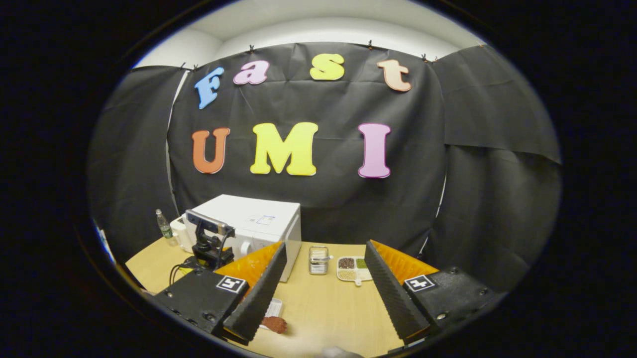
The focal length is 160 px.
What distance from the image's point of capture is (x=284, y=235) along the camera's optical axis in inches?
17.77

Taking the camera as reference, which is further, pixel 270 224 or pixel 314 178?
pixel 314 178

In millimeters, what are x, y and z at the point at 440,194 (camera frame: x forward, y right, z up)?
(710, 689, -69)

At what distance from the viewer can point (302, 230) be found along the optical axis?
2.761ft

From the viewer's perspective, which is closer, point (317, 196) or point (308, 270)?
point (308, 270)

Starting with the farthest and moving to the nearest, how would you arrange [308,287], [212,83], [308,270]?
[212,83] > [308,270] > [308,287]

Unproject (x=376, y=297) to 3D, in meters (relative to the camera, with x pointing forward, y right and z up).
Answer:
(0.376, 0.191, -0.437)

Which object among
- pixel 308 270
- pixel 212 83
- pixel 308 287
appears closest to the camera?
pixel 308 287

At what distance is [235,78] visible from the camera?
2.110ft

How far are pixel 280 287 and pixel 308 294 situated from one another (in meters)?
0.103

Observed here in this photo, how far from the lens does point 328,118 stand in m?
0.724

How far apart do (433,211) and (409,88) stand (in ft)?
2.631

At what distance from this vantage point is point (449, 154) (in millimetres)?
629

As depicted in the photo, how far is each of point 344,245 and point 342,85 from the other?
0.923 m

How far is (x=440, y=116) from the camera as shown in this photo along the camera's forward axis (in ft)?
1.990

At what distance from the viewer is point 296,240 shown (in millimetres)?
601

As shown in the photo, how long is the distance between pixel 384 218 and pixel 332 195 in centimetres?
32.0

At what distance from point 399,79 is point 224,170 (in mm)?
1153

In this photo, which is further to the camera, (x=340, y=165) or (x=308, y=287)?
(x=340, y=165)

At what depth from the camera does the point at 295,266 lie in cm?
56.3

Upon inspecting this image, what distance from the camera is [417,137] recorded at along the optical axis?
669 millimetres

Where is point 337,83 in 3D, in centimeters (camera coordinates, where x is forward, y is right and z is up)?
(66.0, 8.9, 58.7)

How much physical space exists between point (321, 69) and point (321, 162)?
0.596 metres
